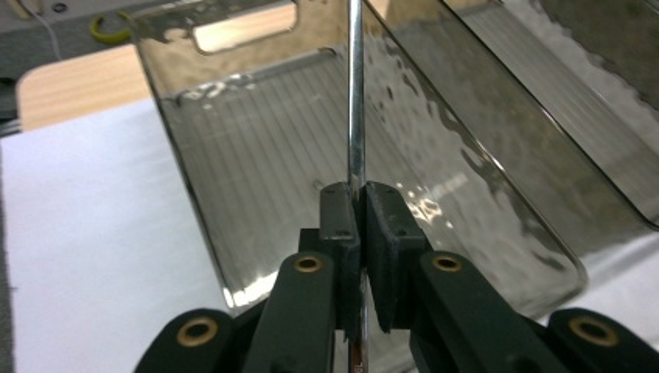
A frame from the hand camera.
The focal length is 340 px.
Q1. Depth to the spot at pixel 577,129, please.
Options: 291 millimetres | 192 millimetres | 441 millimetres
A1. 291 millimetres

Q2. From where this photo was taken, how far away is the spot at pixel 541,58?
Options: 161 millimetres | 668 millimetres | 328 millimetres
A2. 328 millimetres

Q3. Is the spot at pixel 269,17 or the spot at pixel 199,240 the nearer one?
Options: the spot at pixel 199,240 | the spot at pixel 269,17
A3. the spot at pixel 199,240

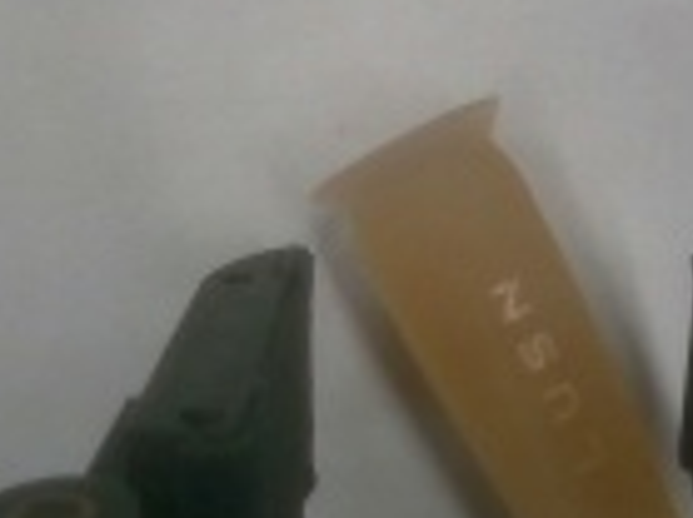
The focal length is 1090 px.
Q4. Depth to the spot at pixel 575,261, please.
Options: 77 millimetres | 119 millimetres
A4. 119 millimetres

Q5. From where this photo was taken, how far away is the spot at pixel 511,381?
Options: 27 millimetres | 53 millimetres | 105 millimetres
A5. 105 millimetres

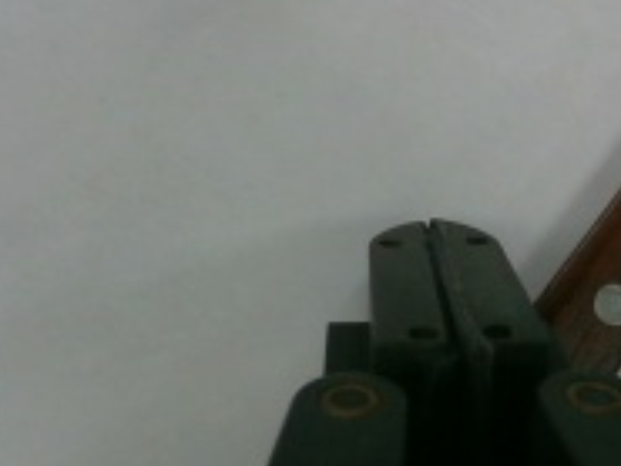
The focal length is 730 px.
Q6. Depth to the spot at pixel 394,102, please.
Options: 205 millimetres | 108 millimetres
A6. 108 millimetres

Q7. From where this photo was taken, how far away is the spot at pixel 605,162?
Options: 105 millimetres | 229 millimetres
A7. 105 millimetres

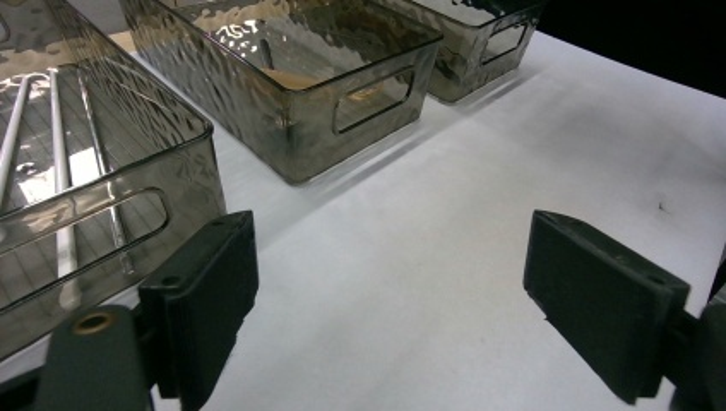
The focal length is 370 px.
Q8. Depth to the spot at pixel 444,201, please.
Options: 125 millimetres | 185 millimetres | 84 millimetres | 274 millimetres
A8. 274 millimetres

Q9. From where this photo was taken, how far away is the spot at pixel 523,394?
Options: 186 millimetres | 99 millimetres
A9. 186 millimetres

